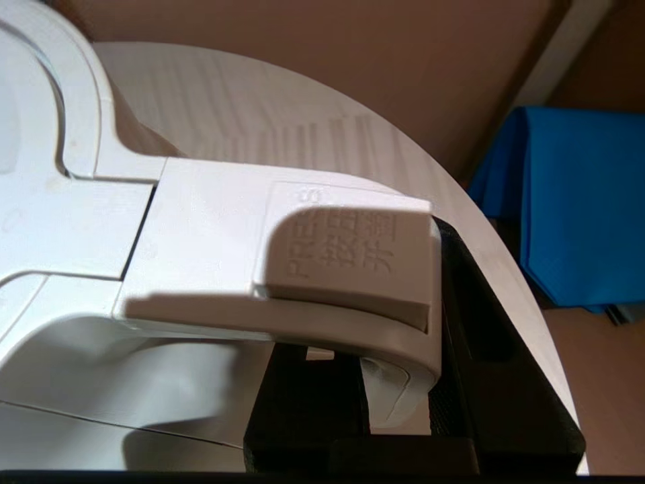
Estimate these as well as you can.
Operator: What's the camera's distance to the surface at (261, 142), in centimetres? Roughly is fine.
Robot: 32 cm
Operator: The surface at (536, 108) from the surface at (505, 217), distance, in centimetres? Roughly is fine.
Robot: 16 cm
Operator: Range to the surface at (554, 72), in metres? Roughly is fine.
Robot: 0.54 m
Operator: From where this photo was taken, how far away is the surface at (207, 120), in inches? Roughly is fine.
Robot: 13 in
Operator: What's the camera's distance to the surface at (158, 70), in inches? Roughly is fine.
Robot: 14 in
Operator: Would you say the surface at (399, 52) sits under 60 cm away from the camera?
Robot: yes
